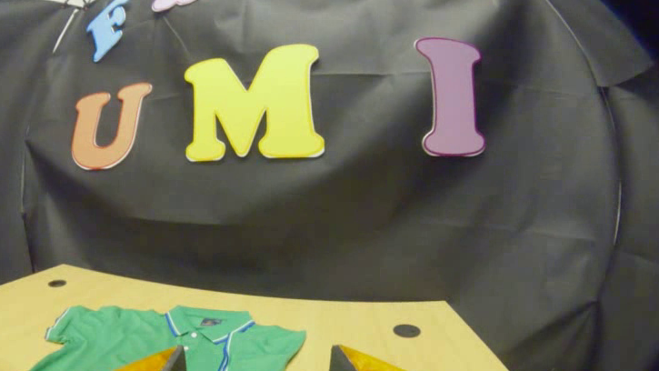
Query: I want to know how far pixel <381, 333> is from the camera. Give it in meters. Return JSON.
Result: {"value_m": 0.472}
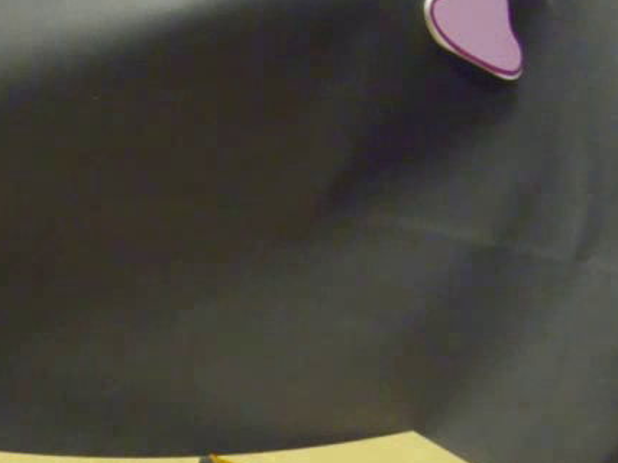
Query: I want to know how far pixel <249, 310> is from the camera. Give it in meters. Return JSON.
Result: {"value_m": 0.311}
